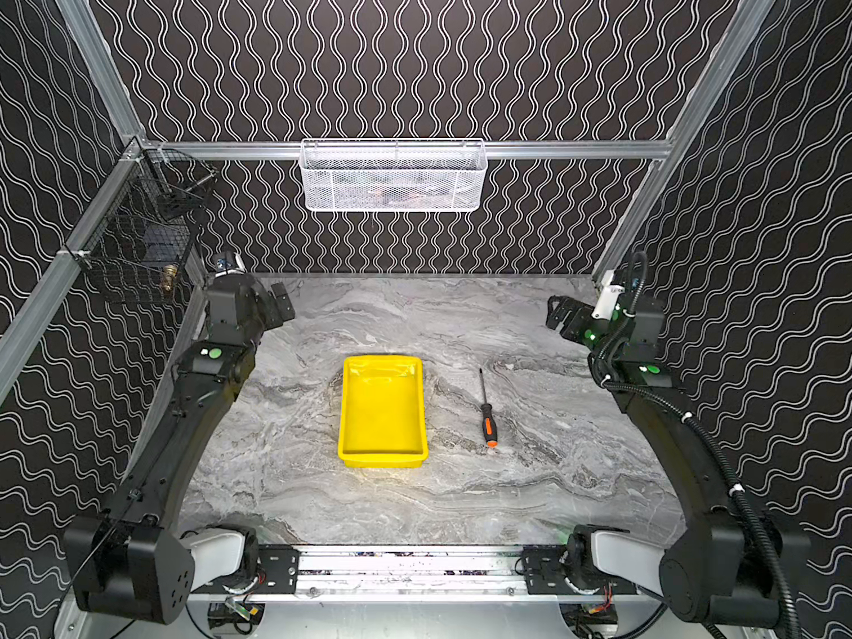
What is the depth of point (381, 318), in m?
1.134
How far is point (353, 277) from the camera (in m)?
1.244
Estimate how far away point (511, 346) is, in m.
1.075
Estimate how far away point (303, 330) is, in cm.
111.4
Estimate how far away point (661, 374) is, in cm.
57.8
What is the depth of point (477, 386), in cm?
100.1
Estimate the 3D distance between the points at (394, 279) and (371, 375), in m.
0.340
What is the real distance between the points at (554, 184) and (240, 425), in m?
0.947
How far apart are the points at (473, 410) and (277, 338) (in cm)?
52.2
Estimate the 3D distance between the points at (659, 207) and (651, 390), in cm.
67.1
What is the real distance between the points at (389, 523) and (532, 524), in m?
0.279
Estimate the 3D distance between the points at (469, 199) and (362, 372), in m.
0.466
